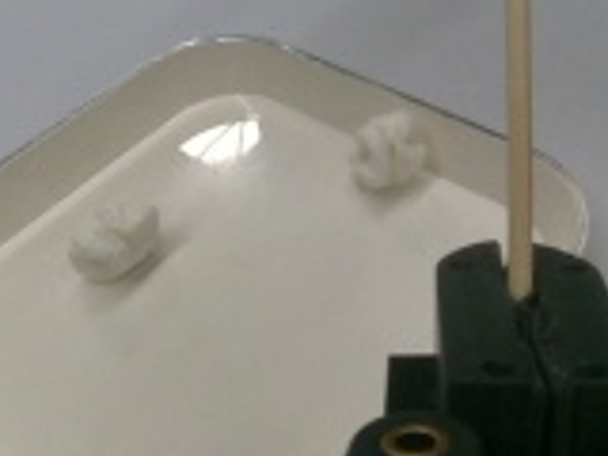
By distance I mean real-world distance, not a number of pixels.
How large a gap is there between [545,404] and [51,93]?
9.88 inches

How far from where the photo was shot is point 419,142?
224 mm

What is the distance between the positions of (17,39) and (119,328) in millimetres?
154

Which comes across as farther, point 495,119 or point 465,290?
point 495,119

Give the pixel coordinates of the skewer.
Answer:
[514,58]

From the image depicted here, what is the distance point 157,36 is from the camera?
0.31 metres

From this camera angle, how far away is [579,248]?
0.618ft

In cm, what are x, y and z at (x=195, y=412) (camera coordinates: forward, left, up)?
(19.3, 2.4, -4.3)

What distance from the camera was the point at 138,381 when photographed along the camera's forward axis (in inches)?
7.96

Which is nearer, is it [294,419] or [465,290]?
[465,290]

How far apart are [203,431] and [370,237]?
67 mm

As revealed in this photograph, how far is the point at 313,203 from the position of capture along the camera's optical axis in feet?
0.77

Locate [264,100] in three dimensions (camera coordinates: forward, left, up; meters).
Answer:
(0.267, 0.011, 0.040)

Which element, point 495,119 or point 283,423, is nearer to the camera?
point 283,423

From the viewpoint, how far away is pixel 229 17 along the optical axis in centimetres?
31.0

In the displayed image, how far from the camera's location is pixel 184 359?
0.20 meters

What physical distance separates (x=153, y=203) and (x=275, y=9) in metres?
0.10

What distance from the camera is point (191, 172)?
9.85 inches
